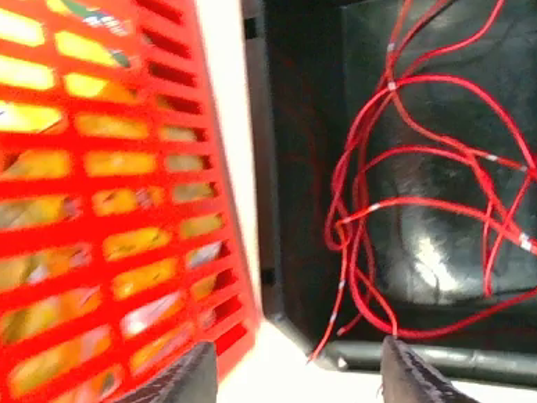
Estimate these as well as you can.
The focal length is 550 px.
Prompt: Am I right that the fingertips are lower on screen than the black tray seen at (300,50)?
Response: Yes.

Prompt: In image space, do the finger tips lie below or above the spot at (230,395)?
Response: Above.

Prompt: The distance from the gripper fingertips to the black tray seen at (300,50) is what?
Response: 12.6 cm.

